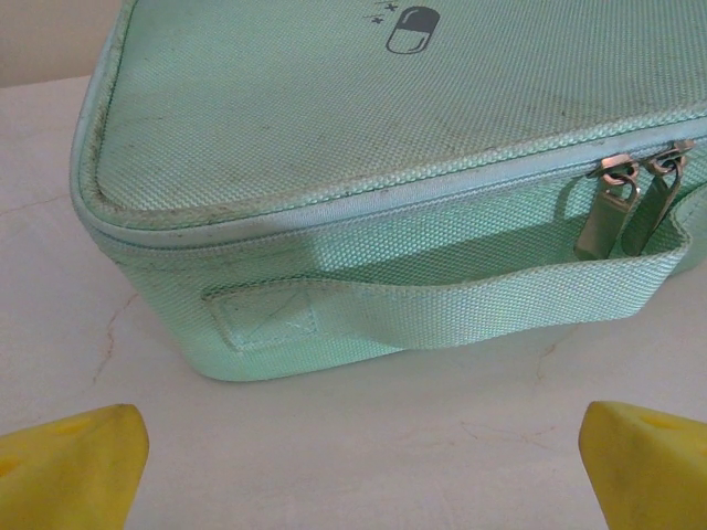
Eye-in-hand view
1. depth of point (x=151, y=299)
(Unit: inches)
5.3 inches from the camera.
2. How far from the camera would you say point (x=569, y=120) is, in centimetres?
11.8 centimetres.
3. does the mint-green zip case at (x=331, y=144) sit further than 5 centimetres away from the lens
yes
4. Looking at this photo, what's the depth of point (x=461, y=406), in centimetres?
It's about 15.8 centimetres away.
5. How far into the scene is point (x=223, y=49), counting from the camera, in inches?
It's 6.6 inches away.
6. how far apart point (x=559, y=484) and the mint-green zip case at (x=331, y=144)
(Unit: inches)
About 5.1 inches apart.
